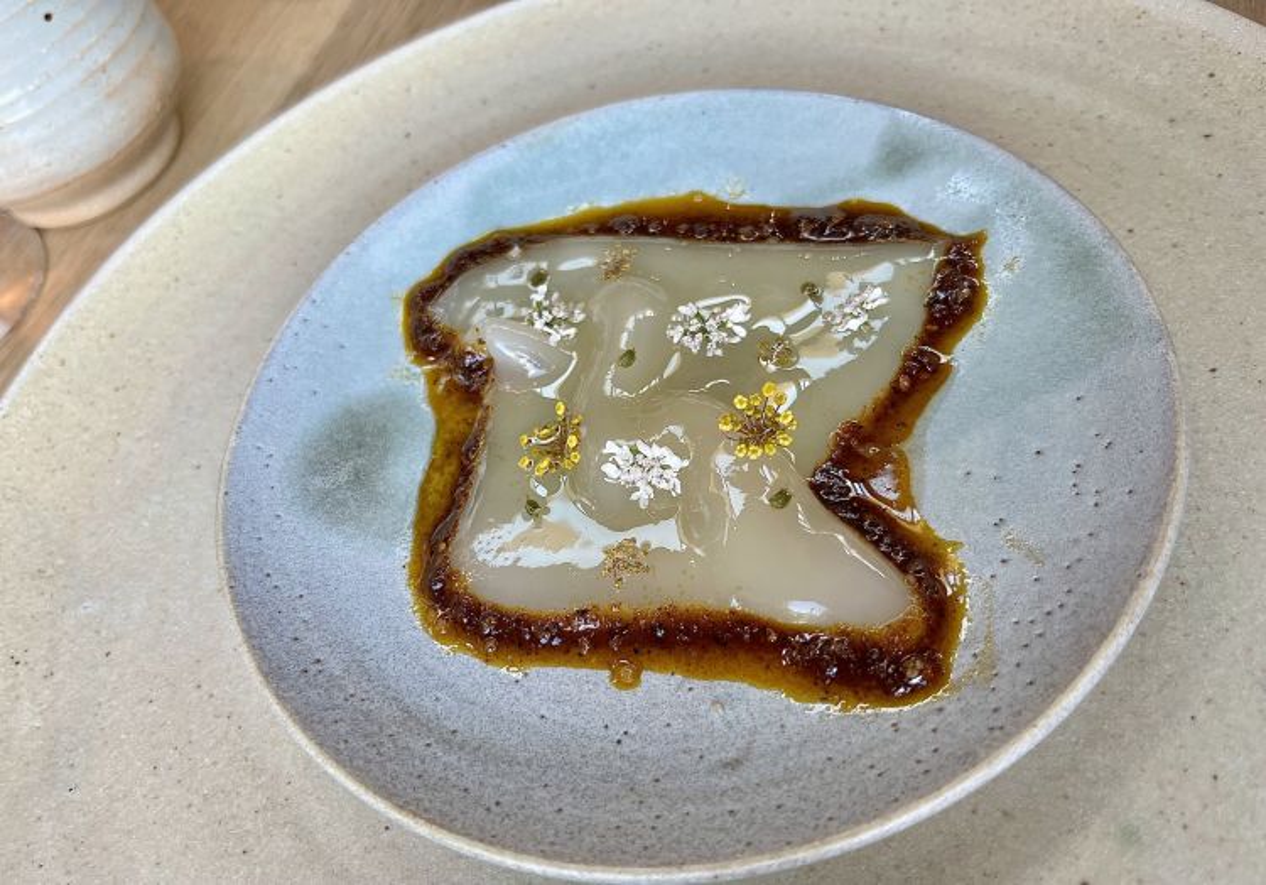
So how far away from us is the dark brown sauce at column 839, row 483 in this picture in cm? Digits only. 33.1
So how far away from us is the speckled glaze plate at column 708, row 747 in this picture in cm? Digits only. 30.0
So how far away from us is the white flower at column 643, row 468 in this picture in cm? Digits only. 33.0
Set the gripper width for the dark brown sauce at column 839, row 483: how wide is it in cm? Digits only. 10.1
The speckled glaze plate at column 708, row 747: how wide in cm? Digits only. 19.2
